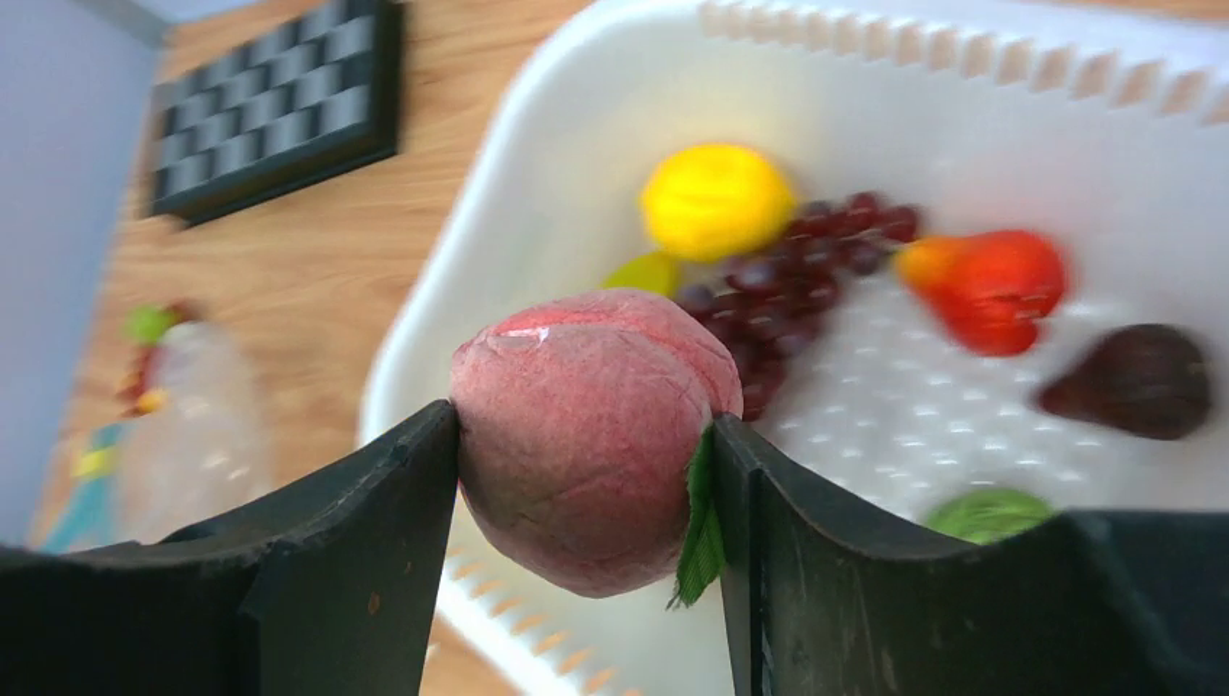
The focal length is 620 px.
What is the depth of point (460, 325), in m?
0.315
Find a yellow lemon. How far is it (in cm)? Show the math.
Position in the image: (719, 202)
Edges: (645, 224), (784, 178)
Size in pixels = √((784 − 645)² + (224 − 178)²) = 146 px
True size ≈ 8.0 cm
Depth = focal length × true size ÷ size in pixels = 620 × 8.0 ÷ 146 = 34.0 cm
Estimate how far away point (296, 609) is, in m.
0.072
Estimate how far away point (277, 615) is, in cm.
6.8
